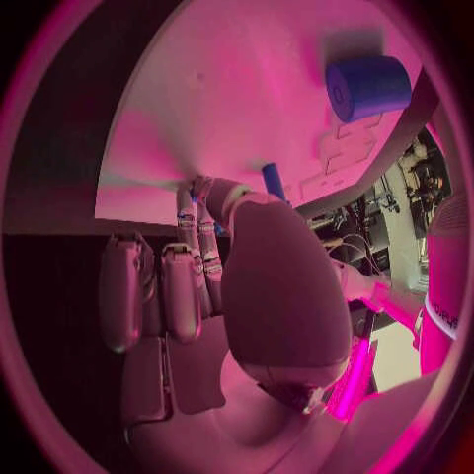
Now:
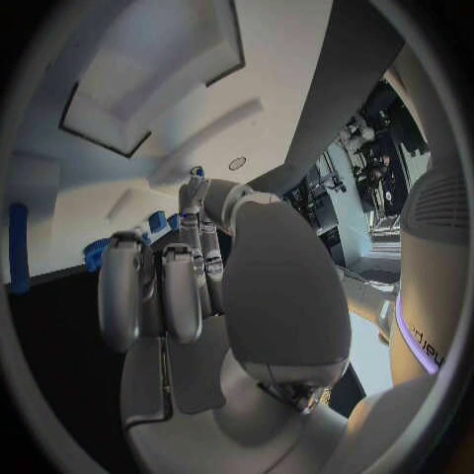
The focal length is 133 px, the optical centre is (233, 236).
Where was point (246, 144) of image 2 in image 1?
[346, 174]
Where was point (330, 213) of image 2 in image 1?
[383, 233]
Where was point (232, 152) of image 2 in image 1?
[340, 177]
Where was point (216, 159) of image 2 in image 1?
[333, 179]
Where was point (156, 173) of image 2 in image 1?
[309, 180]
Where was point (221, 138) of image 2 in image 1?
[341, 171]
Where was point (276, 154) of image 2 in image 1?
[354, 178]
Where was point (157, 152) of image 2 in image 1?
[318, 171]
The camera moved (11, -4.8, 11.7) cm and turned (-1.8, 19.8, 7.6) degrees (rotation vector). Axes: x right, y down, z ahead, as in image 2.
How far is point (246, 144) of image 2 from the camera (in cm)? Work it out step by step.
Match in image 1: (346, 174)
Lens distortion: too large to triangulate
Depth ≈ 12.4 cm
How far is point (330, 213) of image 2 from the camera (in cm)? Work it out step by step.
Match in image 1: (383, 233)
Lens distortion: too large to triangulate
Depth ≈ 134.8 cm
